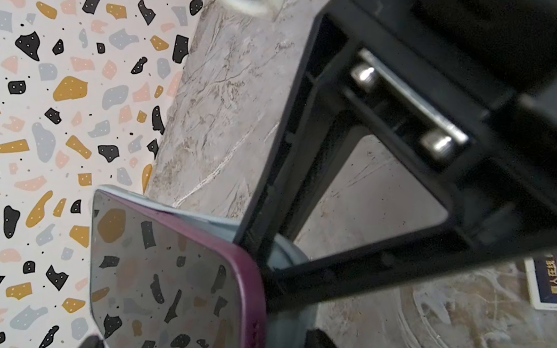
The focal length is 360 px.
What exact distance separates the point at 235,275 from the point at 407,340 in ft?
0.885

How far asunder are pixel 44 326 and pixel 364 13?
2.373 feet

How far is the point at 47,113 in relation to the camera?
547 millimetres

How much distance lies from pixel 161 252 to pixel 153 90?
0.630 meters

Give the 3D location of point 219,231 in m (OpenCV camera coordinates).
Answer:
(-0.021, 0.018, 0.120)

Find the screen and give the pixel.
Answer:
[158, 285]

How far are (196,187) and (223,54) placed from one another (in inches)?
8.86

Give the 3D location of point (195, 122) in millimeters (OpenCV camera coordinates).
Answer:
(-149, -83, 606)

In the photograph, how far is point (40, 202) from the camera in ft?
1.821

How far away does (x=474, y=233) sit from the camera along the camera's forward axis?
0.252ft

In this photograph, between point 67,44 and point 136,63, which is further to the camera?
point 136,63

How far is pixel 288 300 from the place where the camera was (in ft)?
0.323

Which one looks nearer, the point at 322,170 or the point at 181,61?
the point at 322,170

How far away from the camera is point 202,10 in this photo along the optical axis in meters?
0.710

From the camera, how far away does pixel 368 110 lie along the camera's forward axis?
0.301 ft

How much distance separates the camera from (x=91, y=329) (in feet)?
2.117

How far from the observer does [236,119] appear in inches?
21.00
